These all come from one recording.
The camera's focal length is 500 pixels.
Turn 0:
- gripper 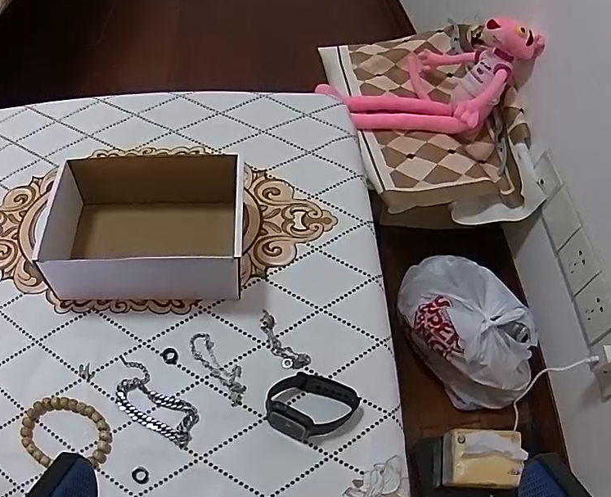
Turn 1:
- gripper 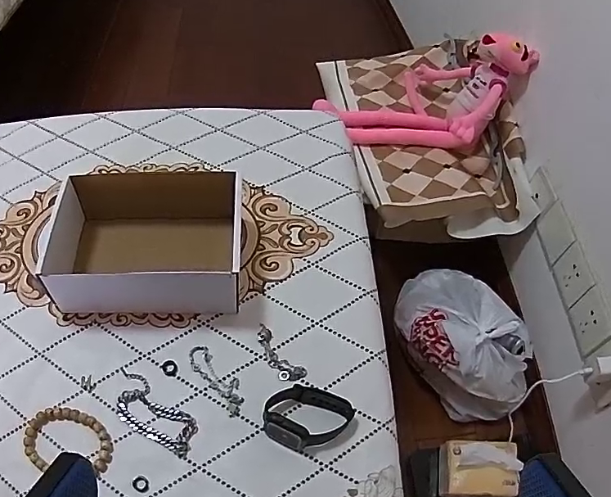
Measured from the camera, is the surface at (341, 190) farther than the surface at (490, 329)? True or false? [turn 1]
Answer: False.
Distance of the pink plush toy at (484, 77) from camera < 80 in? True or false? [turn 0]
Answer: True.
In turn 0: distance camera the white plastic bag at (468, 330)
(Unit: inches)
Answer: It's roughly 30.1 in from the lens.
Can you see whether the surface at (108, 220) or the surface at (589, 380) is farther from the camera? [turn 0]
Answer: Looks like the surface at (589, 380).
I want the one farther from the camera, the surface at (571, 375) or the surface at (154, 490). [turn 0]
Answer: the surface at (571, 375)
